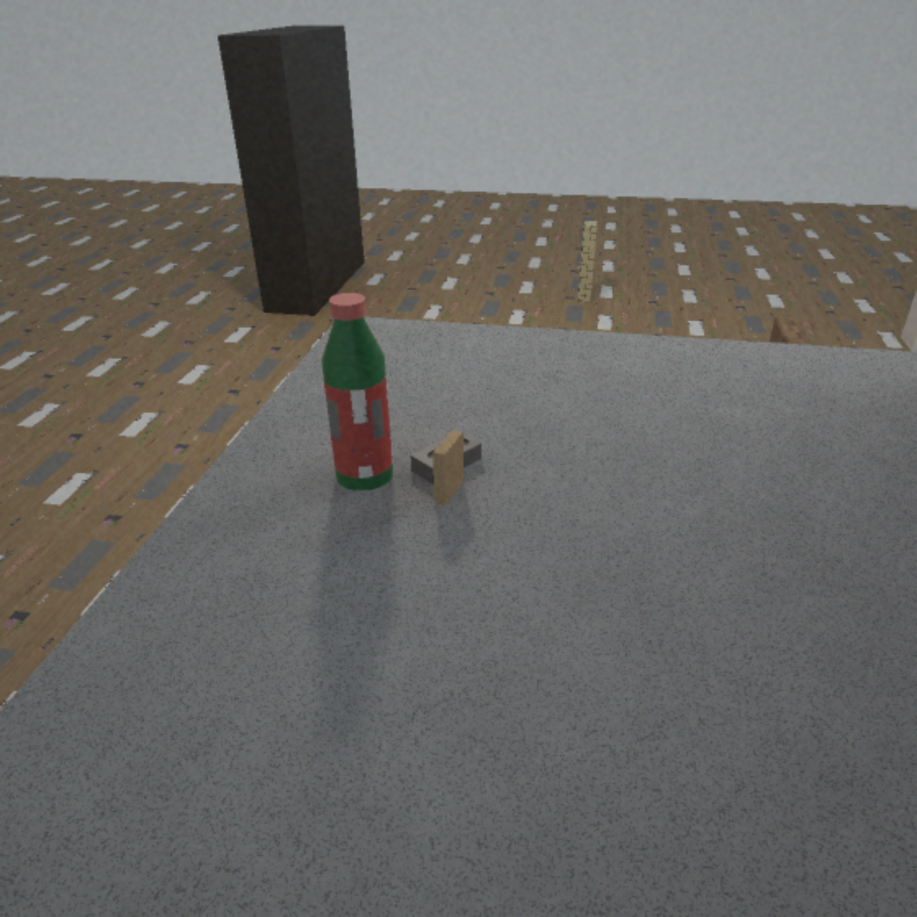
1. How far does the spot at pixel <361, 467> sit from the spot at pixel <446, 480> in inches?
3.3 inches
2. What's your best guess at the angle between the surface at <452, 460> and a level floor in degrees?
90°
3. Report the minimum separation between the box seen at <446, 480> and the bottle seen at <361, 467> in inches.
2.2 inches
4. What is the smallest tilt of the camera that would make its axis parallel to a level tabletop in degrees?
33°
